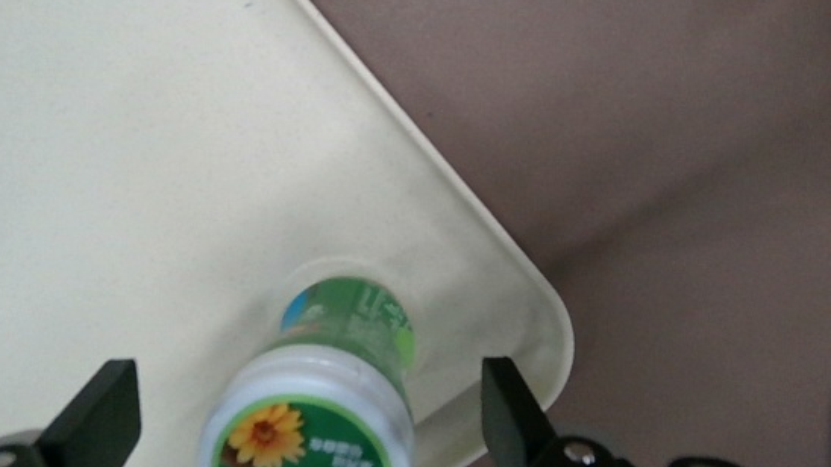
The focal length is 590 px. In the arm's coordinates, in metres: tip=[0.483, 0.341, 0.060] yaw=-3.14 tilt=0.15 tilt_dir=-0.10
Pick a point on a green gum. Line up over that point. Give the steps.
Green gum: pixel (311, 451)
Going straight down, the gripper lands at: (315, 363)
Error right in the image ~ 0.002 m
Error up in the image ~ -0.015 m
Image right, in the arm's axes = (cos(yaw), sin(yaw)) = (cos(-3.14), sin(-3.14)) = (-1.000, -0.002)
Image up, in the arm's axes = (-sin(yaw), cos(yaw)) = (0.002, -1.000)
Move = error right * image right + error up * image up = 0.002 * (-1.000, -0.002) + (-0.015) * (0.002, -1.000) = (-0.002, 0.015) m
Target = tip + move = (0.483, 0.341) + (-0.002, 0.015) = (0.481, 0.356) m
Length of the move = sqrt((-0.002)**2 + 0.015**2) = 0.015 m
Already lined up (within 0.02 m)? 0.015 < 0.02, so yes
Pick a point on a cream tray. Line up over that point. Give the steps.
Cream tray: pixel (134, 132)
Going straight down, the gripper lands at: (315, 363)
Error right in the image ~ -0.085 m
Error up in the image ~ 0.058 m
Image right, in the arm's axes = (cos(yaw), sin(yaw)) = (cos(-3.14), sin(-3.14)) = (-1.000, -0.002)
Image up, in the arm's axes = (-sin(yaw), cos(yaw)) = (0.002, -1.000)
Move = error right * image right + error up * image up = -0.085 * (-1.000, -0.002) + 0.058 * (0.002, -1.000) = (0.085, -0.058) m
Target = tip + move = (0.483, 0.341) + (0.085, -0.058) = (0.568, 0.283) m
Length of the move = sqrt(0.085**2 + (-0.058)**2) = 0.103 m
Already lined up (within 0.02 m)? 0.103 >= 0.02, so no
